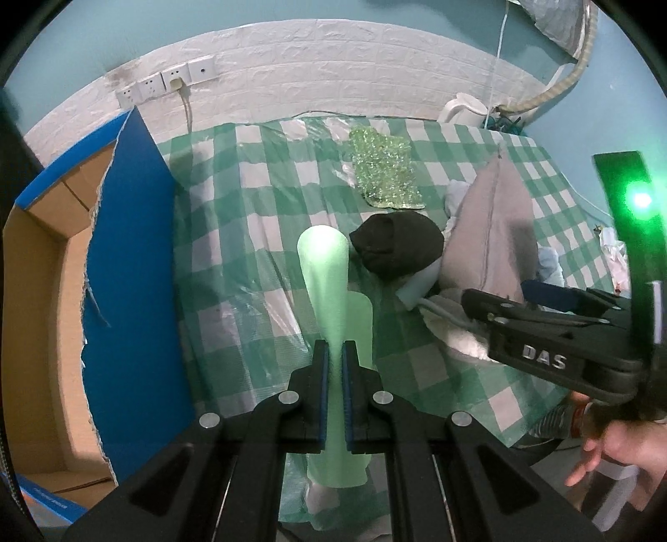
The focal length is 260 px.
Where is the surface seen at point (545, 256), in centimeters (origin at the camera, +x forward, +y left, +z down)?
(21.2, -24.1, -2.7)

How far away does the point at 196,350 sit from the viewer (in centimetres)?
17.0

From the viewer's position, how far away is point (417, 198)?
255 mm

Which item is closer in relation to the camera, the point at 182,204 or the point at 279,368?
the point at 279,368

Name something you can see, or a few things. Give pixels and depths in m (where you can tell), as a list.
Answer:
- sparkly green cloth (385,173): 0.252 m
- white kettle (464,109): 0.588 m
- light green foam sheet (327,292)
- table (250,208): 0.210 m
- black cloth (395,244): 0.184 m

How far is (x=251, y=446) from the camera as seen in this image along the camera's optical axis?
5.5cm

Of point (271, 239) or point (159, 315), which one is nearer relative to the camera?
point (159, 315)

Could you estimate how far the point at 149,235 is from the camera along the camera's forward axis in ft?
0.512

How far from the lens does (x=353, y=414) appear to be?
7.4cm

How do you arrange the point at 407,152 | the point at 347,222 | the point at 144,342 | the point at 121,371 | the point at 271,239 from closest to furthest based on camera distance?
the point at 121,371 < the point at 144,342 < the point at 271,239 < the point at 347,222 < the point at 407,152

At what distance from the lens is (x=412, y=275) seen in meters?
0.208

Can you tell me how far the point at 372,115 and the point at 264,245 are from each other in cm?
84.7

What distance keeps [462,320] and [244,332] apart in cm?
15.7

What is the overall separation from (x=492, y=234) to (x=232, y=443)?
20.9 cm

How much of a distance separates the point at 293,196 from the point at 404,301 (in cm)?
13.9

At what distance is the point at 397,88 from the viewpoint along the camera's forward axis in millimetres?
675

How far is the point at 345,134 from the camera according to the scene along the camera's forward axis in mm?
266

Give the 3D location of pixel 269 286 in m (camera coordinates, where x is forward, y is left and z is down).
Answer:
(0.189, 0.047, 0.004)
